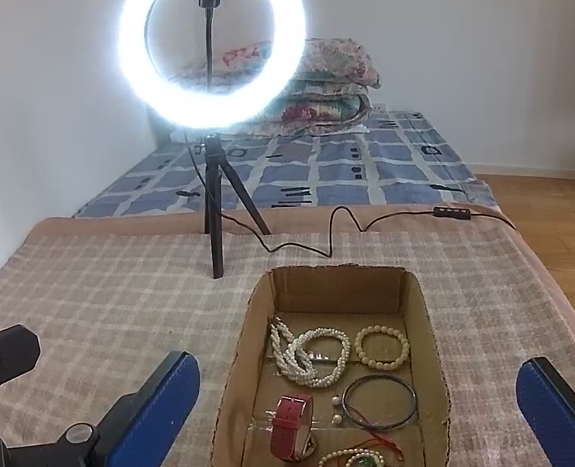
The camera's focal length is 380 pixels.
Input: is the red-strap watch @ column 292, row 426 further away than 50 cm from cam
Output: no
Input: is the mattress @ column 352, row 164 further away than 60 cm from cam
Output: yes
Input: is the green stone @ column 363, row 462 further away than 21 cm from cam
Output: yes
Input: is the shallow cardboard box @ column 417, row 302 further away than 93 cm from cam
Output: no
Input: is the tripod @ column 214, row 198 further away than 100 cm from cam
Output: no
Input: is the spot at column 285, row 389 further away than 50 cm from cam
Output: no
